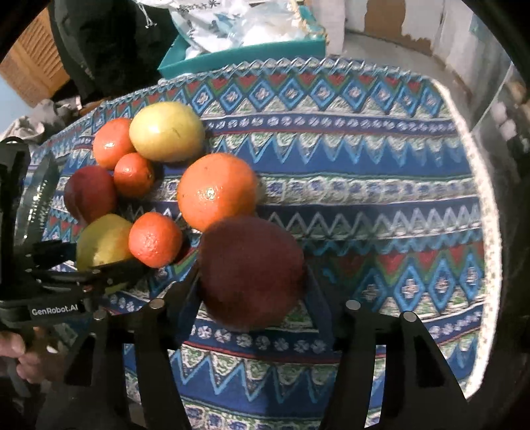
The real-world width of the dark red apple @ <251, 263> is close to 0.048 m.
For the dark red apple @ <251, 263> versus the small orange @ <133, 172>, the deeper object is the small orange.
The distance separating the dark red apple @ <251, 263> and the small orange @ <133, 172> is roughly 0.157 m.
